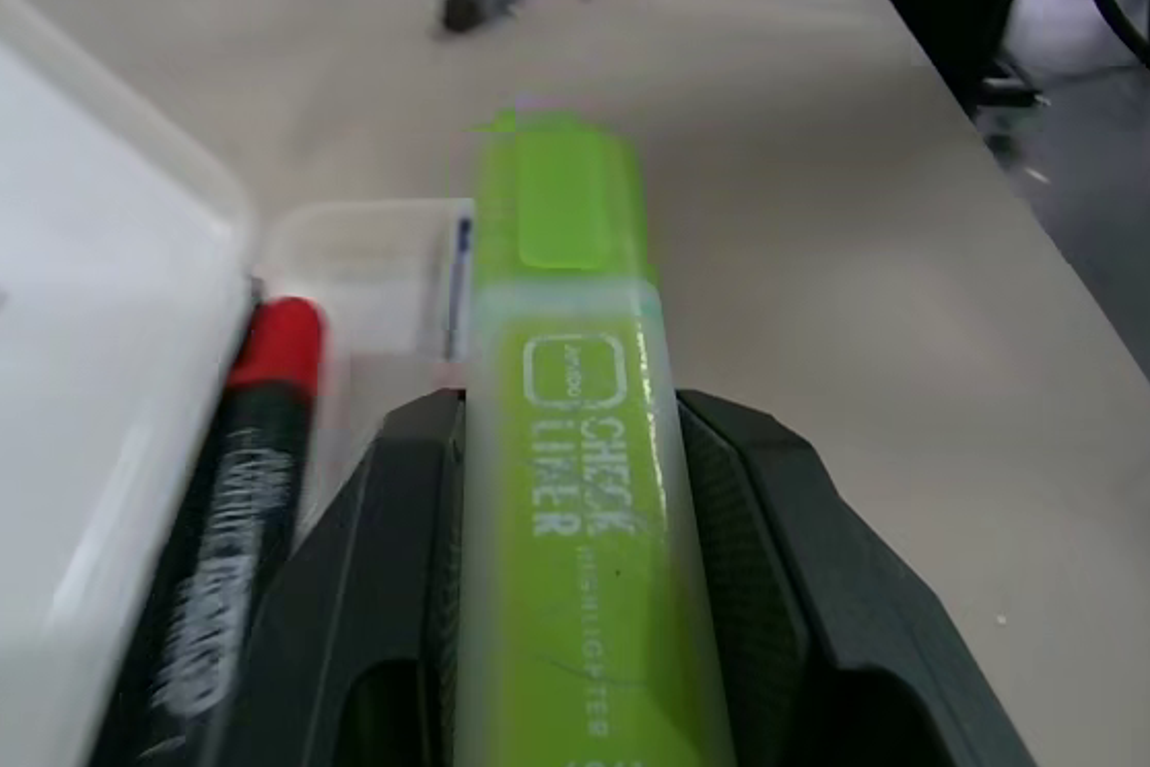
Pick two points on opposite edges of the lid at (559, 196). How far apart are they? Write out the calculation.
Physical size ≈ 2.2 cm
Edge pixels: (476, 200), (638, 194)
Size in pixels = √((638 − 476)² + (200 − 194)²) = 162 px
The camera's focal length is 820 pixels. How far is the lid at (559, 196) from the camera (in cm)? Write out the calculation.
Depth = focal length × physical size / size in pixels = 820 × 2.2 / 162 = 11.1 cm
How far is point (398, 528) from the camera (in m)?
0.068
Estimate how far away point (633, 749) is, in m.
0.065
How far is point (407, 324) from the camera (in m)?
0.183
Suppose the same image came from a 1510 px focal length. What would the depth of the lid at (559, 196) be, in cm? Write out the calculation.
Depth = focal length × physical size / size in pixels = 1510 × 2.2 / 162 = 20.5 cm
